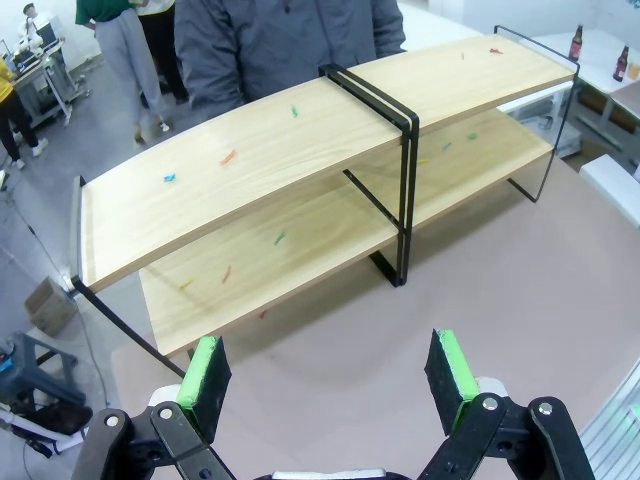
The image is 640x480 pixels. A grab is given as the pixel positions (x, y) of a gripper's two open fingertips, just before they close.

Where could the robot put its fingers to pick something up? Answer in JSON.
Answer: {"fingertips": [[351, 107], [388, 91]]}

